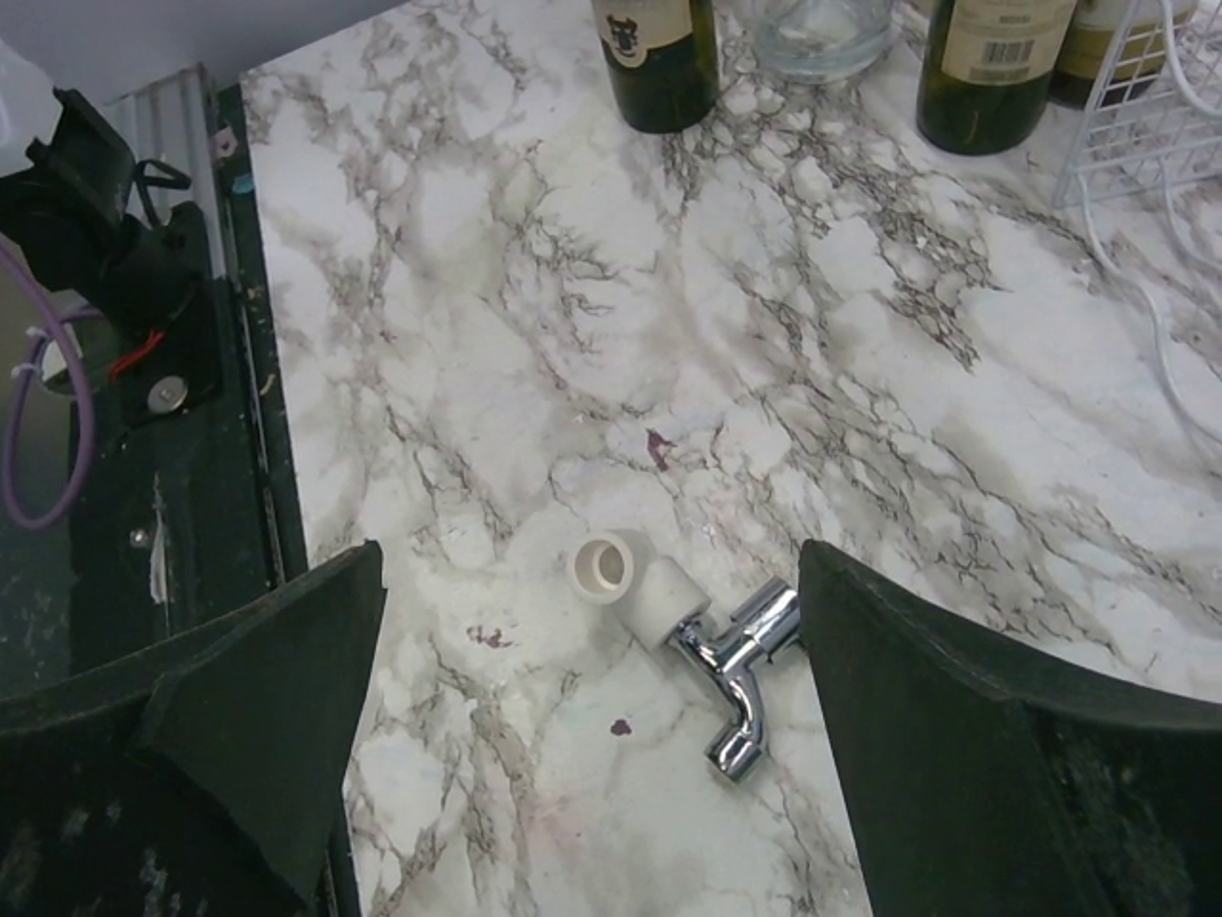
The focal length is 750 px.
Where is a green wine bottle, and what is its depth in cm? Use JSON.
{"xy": [659, 42], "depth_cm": 45.6}
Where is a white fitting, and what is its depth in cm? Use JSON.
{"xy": [617, 572], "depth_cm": 34.1}
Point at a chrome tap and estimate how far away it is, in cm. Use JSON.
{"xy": [760, 629], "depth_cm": 33.0}
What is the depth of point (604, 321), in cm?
45.7
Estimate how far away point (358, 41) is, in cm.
65.2
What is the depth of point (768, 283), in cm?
44.5
